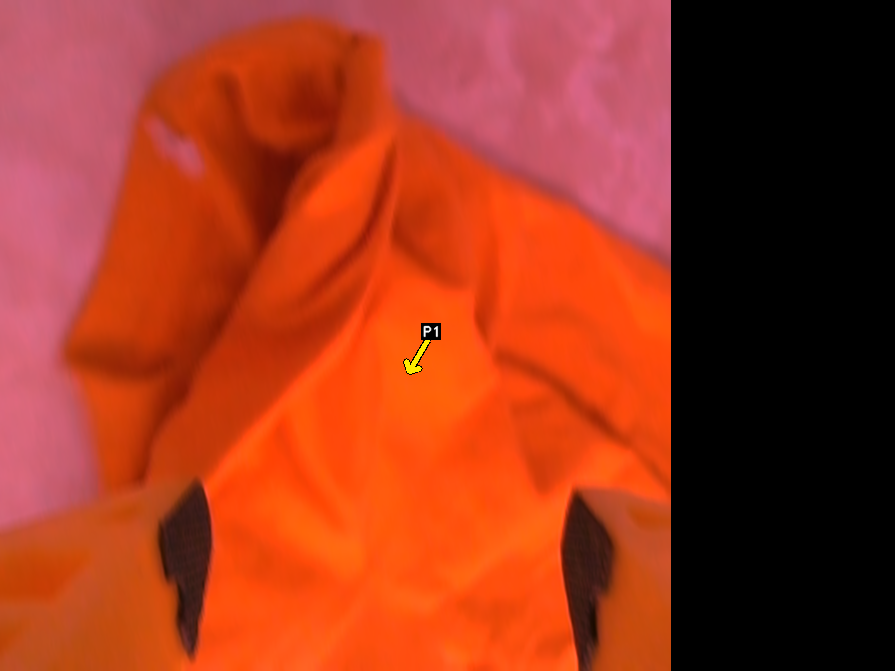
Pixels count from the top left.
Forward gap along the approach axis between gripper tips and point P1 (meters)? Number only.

0.12

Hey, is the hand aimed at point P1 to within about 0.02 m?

no

